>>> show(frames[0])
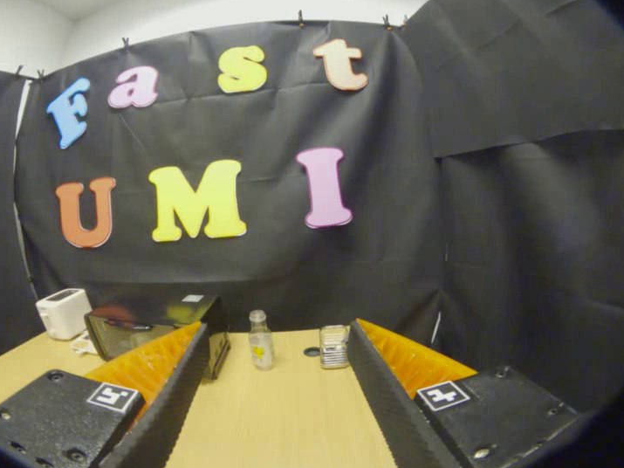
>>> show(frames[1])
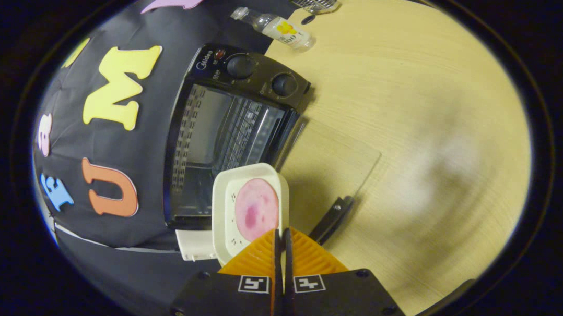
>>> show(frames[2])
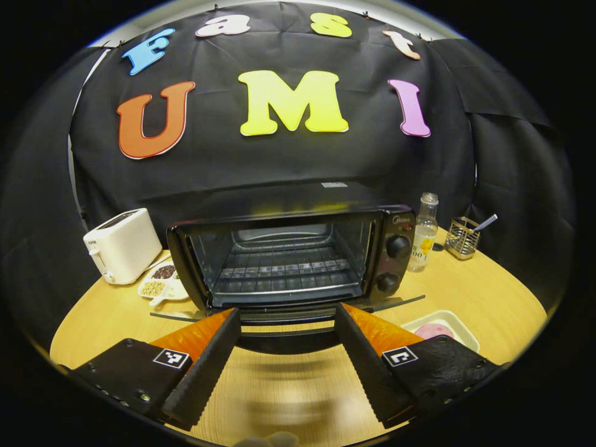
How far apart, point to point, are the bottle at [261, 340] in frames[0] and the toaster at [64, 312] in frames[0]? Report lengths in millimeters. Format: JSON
{"estimate_mm": 755}

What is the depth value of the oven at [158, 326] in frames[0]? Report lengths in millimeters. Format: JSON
{"estimate_mm": 524}

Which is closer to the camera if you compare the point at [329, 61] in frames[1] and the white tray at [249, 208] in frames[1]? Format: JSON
{"estimate": "white tray at [249, 208] in frames[1]"}

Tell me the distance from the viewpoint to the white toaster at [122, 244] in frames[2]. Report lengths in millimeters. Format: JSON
{"estimate_mm": 318}

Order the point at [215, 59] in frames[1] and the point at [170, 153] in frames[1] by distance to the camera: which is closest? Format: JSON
{"estimate": "point at [215, 59] in frames[1]"}

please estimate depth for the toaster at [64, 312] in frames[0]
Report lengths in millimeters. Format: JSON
{"estimate_mm": 664}

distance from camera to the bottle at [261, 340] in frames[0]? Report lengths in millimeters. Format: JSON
{"estimate_mm": 626}

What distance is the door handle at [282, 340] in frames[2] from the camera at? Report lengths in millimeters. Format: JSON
{"estimate_mm": 127}

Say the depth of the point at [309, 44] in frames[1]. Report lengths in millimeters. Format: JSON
{"estimate_mm": 268}

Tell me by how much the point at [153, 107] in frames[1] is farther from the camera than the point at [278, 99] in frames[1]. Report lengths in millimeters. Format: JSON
{"estimate_mm": 193}

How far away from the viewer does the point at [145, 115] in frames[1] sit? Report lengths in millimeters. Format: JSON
{"estimate_mm": 414}

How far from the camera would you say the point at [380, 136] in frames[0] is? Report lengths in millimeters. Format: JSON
{"estimate_mm": 959}

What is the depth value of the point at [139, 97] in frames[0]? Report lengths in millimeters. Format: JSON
{"estimate_mm": 838}

